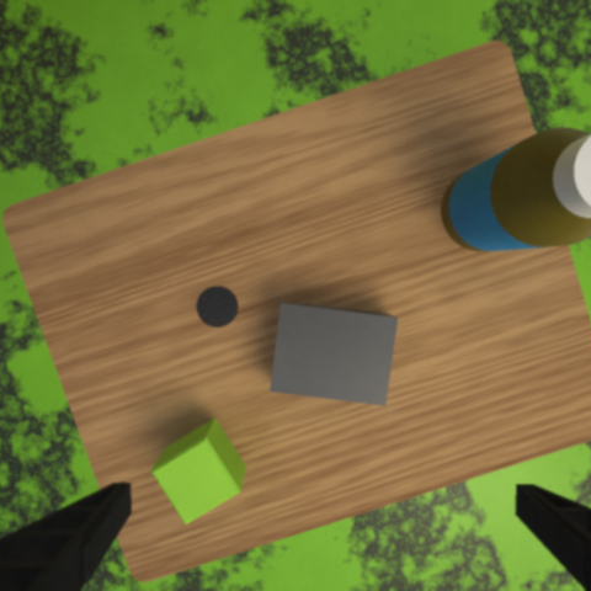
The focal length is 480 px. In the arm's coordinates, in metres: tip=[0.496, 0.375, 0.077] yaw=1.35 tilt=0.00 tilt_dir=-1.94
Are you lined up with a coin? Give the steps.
Coin: pixel (217, 307)
Spot straight below the gripper: (304, 377)
Error right in the image ≈ -0.050 m
Error up in the image ≈ 0.037 m
Image right, in the arm's axes = (cos(yaw), sin(yaw)) = (cos(1.35), sin(1.35)) = (0.219, 0.976)
Image up, in the arm's axes = (-sin(yaw), cos(yaw)) = (-0.976, 0.219)
Move = error right × image right + error up × image up = -0.050 × (0.219, 0.976) + 0.037 × (-0.976, 0.219) = (-0.047, -0.041) m
Goal = tip + move = (0.496, 0.375) + (-0.047, -0.041) = (0.449, 0.334) m
Distance to move = √((-0.047)² + (-0.041)²) = 0.062 m
Lined up (within 0.02 m)? 0.062 ≥ 0.02, so no
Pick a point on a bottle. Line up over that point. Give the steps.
Bottle: pixel (550, 188)
Spot straight below the gripper: (304, 377)
Error right in the image ≈ 0.090 m
Error up in the image ≈ 0.090 m
Image right, in the arm's axes = (cos(yaw), sin(yaw)) = (cos(1.35), sin(1.35)) = (0.219, 0.976)
Image up, in the arm's axes = (-sin(yaw), cos(yaw)) = (-0.976, 0.219)
Move = error right × image right + error up × image up = 0.090 × (0.219, 0.976) + 0.090 × (-0.976, 0.219) = (-0.068, 0.108) m
Goal = tip + move = (0.496, 0.375) + (-0.068, 0.108) = (0.428, 0.483) m
Distance to move = √((-0.068)² + 0.108²) = 0.128 m
Lined up before the move (within 0.02 m)? 0.128 ≥ 0.02, so no
